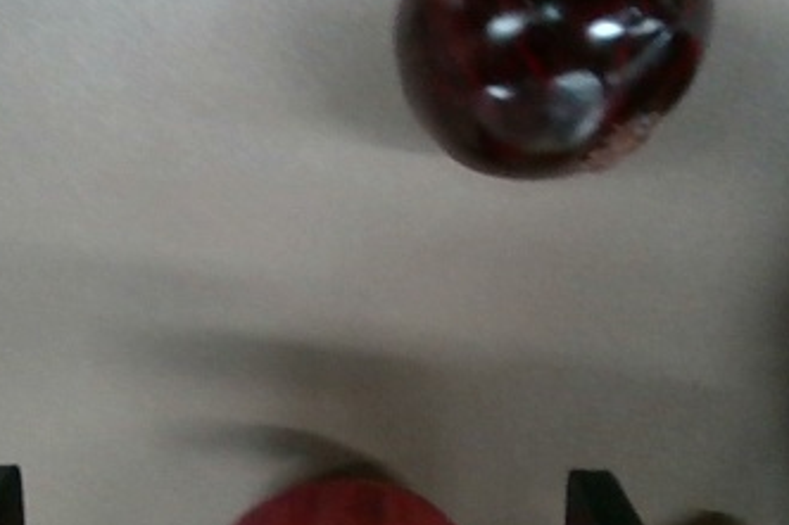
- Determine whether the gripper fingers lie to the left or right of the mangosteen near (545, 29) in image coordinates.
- Left
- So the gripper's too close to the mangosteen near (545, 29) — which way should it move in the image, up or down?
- Down
